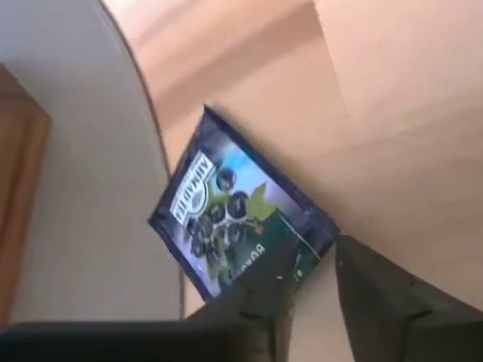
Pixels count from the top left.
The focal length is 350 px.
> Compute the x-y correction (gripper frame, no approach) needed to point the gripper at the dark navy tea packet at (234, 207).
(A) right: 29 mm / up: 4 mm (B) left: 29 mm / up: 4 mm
B
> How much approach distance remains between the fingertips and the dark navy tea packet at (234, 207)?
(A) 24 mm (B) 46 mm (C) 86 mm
A
